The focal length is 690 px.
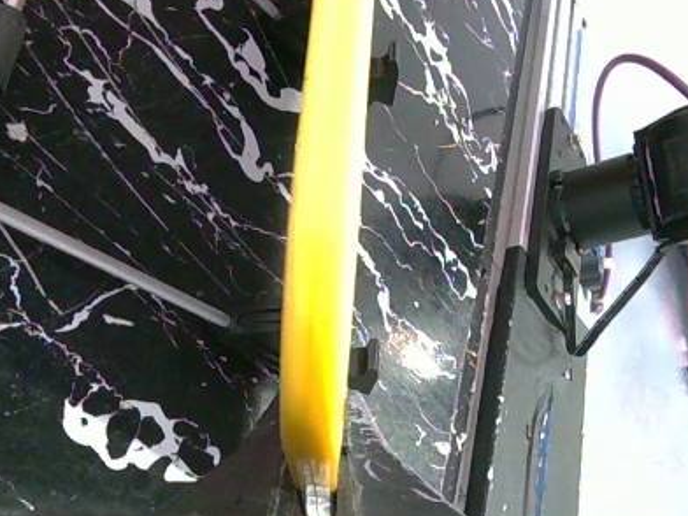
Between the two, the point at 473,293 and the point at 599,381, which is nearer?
the point at 473,293

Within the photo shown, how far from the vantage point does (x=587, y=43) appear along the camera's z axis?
0.753 meters

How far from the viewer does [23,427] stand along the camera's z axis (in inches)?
7.33

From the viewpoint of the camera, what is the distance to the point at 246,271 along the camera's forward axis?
27.1cm

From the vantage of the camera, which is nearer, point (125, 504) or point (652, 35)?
point (125, 504)

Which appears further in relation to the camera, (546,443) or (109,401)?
(546,443)

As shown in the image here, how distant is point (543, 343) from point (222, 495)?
41.9 centimetres

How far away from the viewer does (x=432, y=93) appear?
0.437 metres

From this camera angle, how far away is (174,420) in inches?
8.91

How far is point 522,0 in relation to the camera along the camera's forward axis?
0.618 metres

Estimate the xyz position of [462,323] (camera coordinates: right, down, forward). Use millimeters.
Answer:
(69, 39, 403)

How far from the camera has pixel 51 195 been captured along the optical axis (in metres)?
0.212

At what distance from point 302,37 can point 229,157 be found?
7.8 centimetres

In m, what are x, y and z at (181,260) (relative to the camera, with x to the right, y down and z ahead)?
(-0.059, 0.001, 0.246)

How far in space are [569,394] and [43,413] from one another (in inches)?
15.72

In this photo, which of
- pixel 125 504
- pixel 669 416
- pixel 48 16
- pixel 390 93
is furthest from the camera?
pixel 669 416

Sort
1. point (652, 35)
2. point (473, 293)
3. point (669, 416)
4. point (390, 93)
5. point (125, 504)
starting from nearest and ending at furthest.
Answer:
point (125, 504) → point (390, 93) → point (473, 293) → point (669, 416) → point (652, 35)

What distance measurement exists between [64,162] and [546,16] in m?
0.548

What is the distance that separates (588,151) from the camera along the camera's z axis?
67.5 centimetres

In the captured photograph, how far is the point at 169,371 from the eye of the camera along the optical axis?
23.0 centimetres

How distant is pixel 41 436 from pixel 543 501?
33.6 cm

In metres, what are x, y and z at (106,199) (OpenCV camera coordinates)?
(-0.079, -0.019, 0.228)

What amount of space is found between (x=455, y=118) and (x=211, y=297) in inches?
10.14
